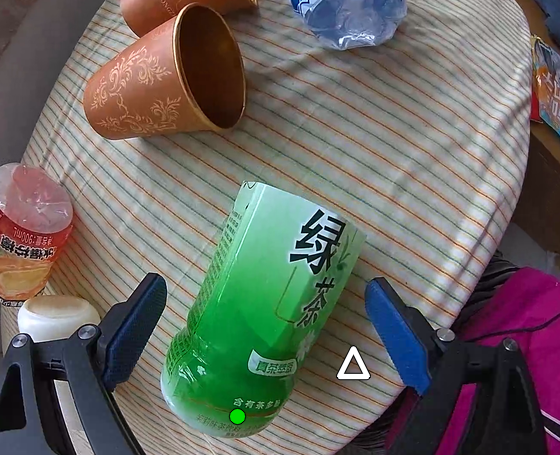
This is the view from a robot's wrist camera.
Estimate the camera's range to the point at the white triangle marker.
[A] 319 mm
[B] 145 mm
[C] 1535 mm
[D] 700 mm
B
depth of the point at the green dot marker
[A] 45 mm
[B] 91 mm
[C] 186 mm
B
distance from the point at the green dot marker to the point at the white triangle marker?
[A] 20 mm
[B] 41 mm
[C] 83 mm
C
